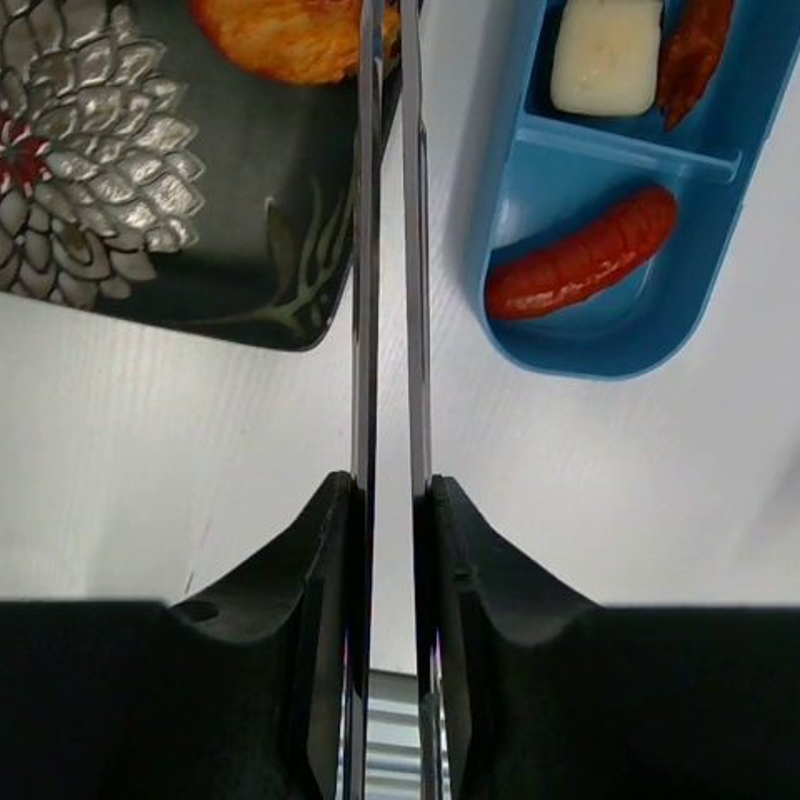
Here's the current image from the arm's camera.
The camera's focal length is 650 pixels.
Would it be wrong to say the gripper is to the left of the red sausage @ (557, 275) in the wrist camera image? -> No
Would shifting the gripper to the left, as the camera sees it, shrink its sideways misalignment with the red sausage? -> No
